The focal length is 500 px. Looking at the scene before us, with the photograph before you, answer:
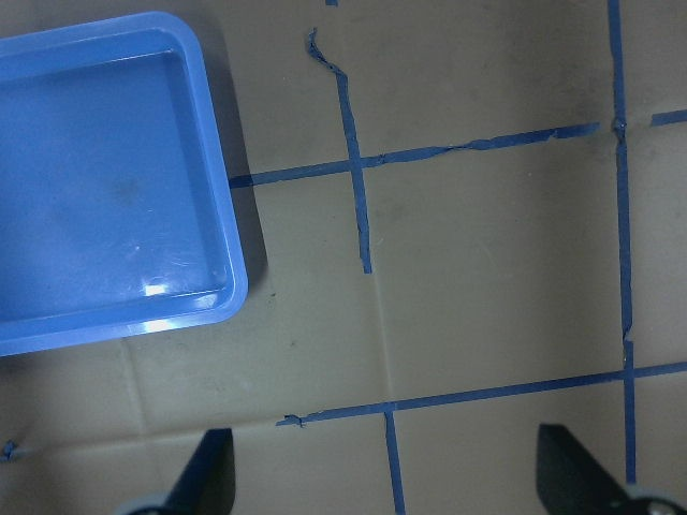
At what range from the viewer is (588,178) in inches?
17.82

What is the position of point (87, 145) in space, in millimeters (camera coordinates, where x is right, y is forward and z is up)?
(-231, 446, 102)

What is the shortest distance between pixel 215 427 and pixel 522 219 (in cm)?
36.2

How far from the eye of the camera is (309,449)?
50.7 cm

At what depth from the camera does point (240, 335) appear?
48.3 centimetres

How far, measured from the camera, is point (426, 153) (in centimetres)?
44.9

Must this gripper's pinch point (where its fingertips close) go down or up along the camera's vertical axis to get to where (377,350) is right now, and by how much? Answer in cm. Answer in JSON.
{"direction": "down", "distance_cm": 3.1}

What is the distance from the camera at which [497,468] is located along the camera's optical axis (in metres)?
0.51

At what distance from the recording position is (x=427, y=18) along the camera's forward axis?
1.398ft

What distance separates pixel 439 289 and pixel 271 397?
7.78 inches

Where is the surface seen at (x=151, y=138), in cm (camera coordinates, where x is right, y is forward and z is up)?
(-17.3, 44.5, 10.8)

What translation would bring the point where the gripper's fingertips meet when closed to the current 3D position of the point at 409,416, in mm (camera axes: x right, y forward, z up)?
(53, 339, -101)

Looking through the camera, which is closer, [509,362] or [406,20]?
[406,20]

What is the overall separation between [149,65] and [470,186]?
302 mm

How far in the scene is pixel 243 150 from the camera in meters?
0.45

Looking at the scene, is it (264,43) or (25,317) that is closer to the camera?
(264,43)

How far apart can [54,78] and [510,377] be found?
0.50 meters

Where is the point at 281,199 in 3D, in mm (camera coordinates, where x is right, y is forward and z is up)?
(-58, 457, 55)

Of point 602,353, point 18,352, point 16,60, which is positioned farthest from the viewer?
point 602,353

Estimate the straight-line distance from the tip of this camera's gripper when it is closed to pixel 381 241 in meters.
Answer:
0.31

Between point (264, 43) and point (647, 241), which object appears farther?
point (647, 241)

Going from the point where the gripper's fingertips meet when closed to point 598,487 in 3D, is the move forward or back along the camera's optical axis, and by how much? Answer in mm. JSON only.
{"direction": "back", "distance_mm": 50}

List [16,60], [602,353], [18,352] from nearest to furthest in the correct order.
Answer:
[16,60] < [18,352] < [602,353]

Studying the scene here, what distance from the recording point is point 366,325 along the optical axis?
48.1 cm

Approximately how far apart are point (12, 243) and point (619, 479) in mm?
648

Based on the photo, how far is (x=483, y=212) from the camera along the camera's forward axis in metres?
0.46
